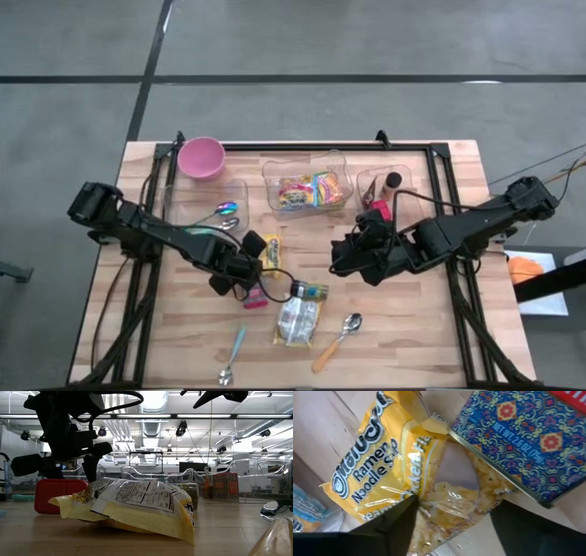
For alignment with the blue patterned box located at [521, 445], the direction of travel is right.
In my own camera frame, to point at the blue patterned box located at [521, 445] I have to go up.
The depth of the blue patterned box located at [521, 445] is 60 millimetres.
